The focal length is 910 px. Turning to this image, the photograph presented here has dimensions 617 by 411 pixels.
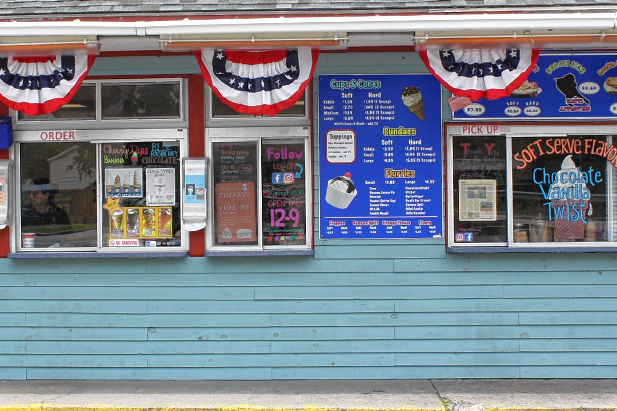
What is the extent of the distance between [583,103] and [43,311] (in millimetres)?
5427

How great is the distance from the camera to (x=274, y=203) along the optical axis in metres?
8.56

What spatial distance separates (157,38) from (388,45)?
214cm

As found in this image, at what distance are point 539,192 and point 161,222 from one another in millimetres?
3582

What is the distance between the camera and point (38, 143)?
861 centimetres

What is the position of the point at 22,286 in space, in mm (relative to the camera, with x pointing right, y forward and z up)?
(-2705, 8478, -766)

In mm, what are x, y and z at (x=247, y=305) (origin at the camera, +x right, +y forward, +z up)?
(-575, 8520, -928)

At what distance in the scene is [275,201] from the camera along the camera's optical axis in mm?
8561

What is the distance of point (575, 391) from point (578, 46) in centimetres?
309

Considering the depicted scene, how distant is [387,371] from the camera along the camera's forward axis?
8574mm

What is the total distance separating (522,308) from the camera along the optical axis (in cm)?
861

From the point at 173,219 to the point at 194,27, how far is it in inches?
79.9

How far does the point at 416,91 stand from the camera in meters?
8.58

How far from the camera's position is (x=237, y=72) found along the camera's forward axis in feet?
25.9

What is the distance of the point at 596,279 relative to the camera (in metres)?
8.64

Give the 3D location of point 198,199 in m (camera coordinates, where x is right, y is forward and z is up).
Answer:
(-1.02, 8.36, 0.05)

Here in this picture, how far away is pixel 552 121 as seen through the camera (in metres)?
8.63

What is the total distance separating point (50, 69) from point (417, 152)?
343 cm
